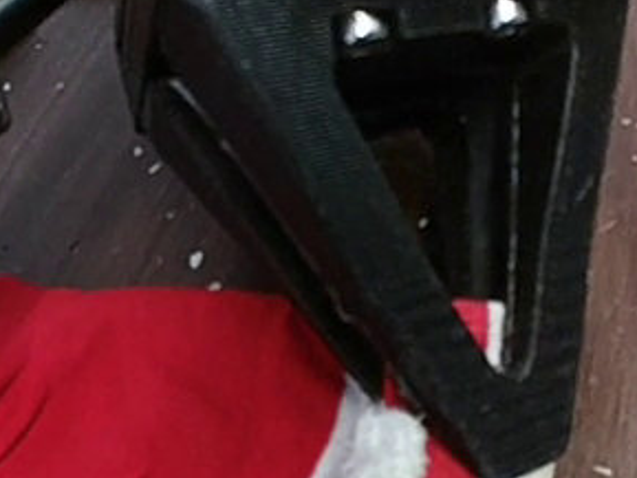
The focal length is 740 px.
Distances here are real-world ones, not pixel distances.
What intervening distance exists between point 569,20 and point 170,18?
2.04 inches

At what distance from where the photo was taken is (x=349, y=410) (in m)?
0.114

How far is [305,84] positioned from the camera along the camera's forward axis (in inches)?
3.30

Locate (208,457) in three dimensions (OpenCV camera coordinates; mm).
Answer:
(-19, 37, 122)

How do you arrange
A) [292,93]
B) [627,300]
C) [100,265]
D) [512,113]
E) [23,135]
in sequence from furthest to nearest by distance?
[23,135] > [100,265] > [627,300] > [512,113] > [292,93]

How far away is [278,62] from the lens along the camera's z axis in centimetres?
8.2

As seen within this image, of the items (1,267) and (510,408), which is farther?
(1,267)

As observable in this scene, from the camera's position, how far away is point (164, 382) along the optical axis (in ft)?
0.440

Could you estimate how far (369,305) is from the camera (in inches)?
3.59

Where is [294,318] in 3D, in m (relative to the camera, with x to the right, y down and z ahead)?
(-0.004, 0.014, 0.133)

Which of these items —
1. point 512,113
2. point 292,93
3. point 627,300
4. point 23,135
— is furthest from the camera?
point 23,135

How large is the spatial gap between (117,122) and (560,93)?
0.139 meters

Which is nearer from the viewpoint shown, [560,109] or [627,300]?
[560,109]

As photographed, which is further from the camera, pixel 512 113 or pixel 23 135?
pixel 23 135

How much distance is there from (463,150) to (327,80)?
38 millimetres

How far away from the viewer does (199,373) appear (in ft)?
0.437

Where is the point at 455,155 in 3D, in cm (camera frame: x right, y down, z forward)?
(2.2, -1.4, 11.7)

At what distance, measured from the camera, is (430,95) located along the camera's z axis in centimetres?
11.5

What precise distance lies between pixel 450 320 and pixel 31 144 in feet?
0.519

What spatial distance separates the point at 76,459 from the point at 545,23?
0.355ft

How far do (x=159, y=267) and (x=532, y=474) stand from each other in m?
0.096

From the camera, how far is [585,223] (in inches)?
3.88

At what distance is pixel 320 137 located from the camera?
86 millimetres
